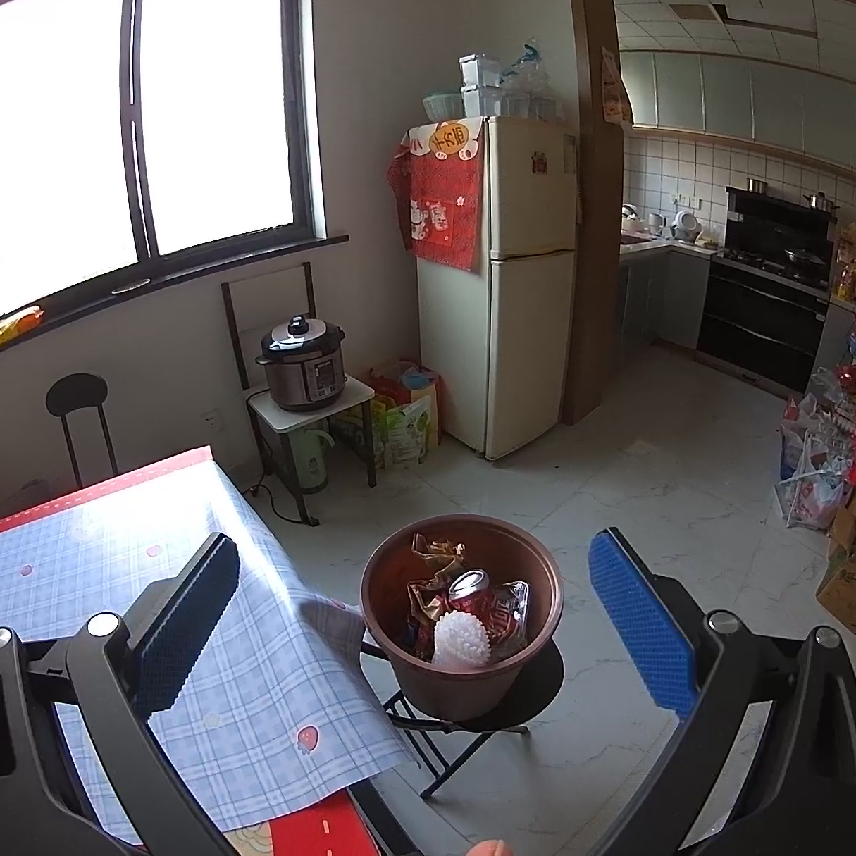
Q1. Okay, the pressure cooker at [305, 363] versus the red can at [485, 599]: which one's closer to the camera?
A1. the red can

Q2. What does the pressure cooker at [305, 363] measure across? (Unit: millimeters) A rough figure will do.
A2. 280 mm

Q3. camera to the cream fridge at [499, 279] distance pls
(Unit: millimeters) A rough figure will do.
A3. 1421 mm

Q4. Which would the camera see as farther away: the white spiky ball at [460, 638] or the black folding stool at [537, 692]?
A4. the black folding stool

